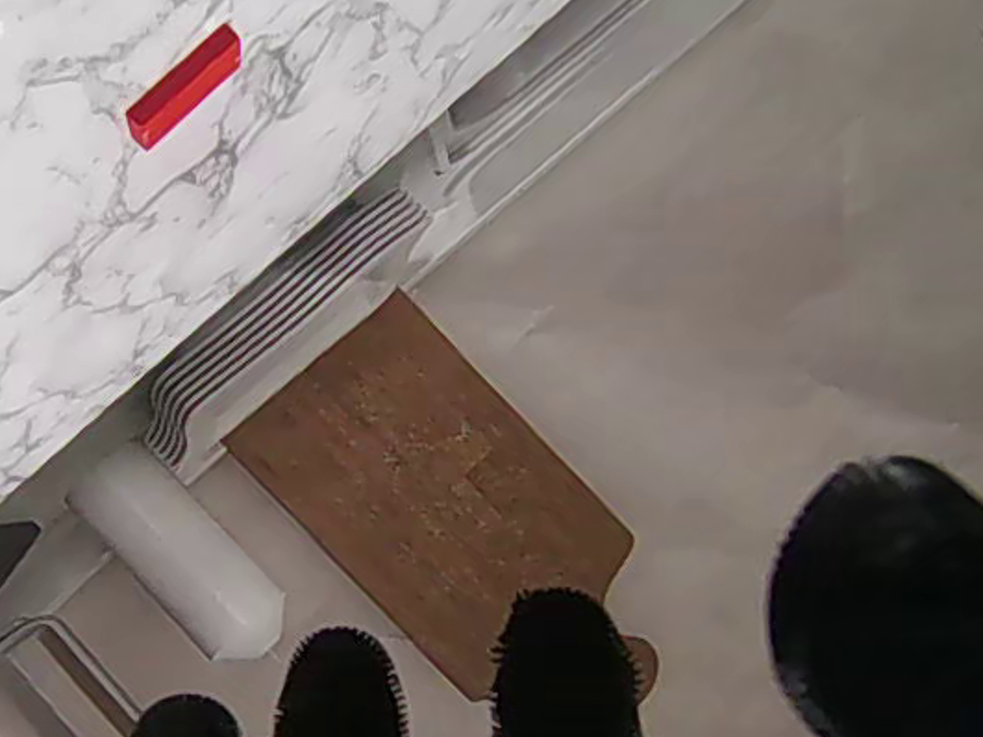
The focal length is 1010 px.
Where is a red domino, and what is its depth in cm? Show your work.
Location: (187, 86)
Edges: (132, 136), (240, 37)
Size in the image = √((240 - 132)² + (136 - 37)²) = 147 px
Actual size ≈ 4.7 cm
Depth = focal length · actual size / size in the image = 1010 · 4.7 / 147 = 32.3 cm
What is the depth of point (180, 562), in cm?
65.9
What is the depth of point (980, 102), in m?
0.748
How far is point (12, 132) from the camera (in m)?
0.272
